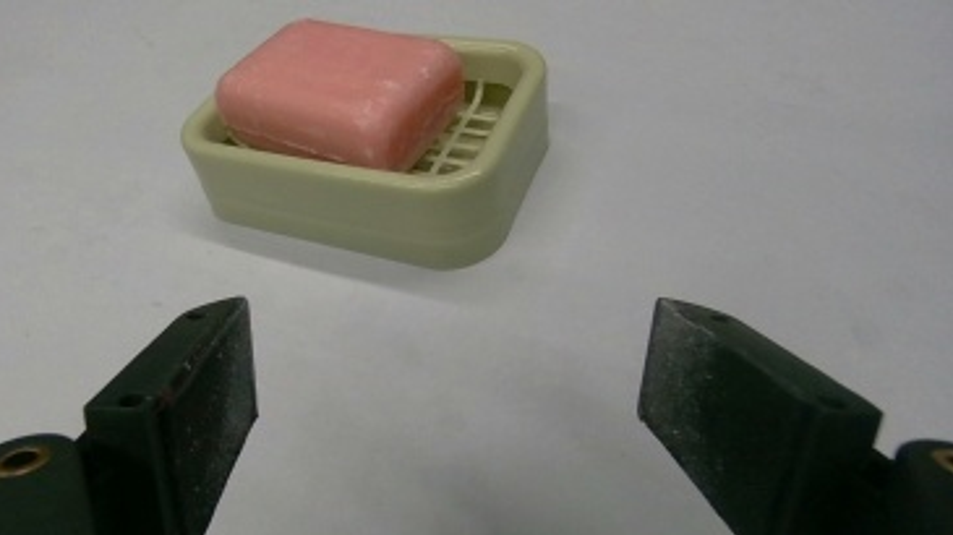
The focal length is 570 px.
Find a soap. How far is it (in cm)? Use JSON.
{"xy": [340, 90], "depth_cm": 18.1}
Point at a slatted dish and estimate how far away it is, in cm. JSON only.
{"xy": [398, 217], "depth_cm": 17.7}
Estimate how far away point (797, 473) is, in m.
0.07
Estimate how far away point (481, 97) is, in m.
0.21
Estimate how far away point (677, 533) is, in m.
0.13
